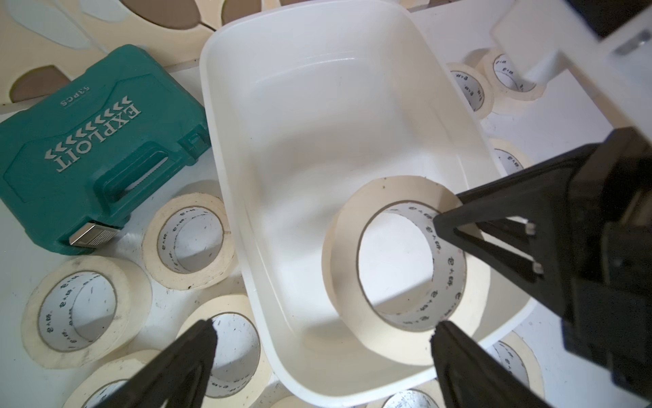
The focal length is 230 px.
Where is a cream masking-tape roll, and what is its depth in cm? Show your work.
Position in the image: (195, 210)
Edges: (176, 197), (197, 288)
Apparent size = √((197 - 176)² + (288 - 197)²) = 93 px
Real size ≈ 11.4 cm
Distance from the camera = focal length × real size / apparent size = 230 × 11.4 / 93 = 28.2 cm
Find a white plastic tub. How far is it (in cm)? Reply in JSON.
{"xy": [336, 106], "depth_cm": 39.2}
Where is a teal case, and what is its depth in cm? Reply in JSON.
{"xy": [121, 125], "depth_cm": 30.4}
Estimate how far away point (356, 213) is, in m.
0.15
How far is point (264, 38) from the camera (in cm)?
35.0
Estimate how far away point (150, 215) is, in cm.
32.6
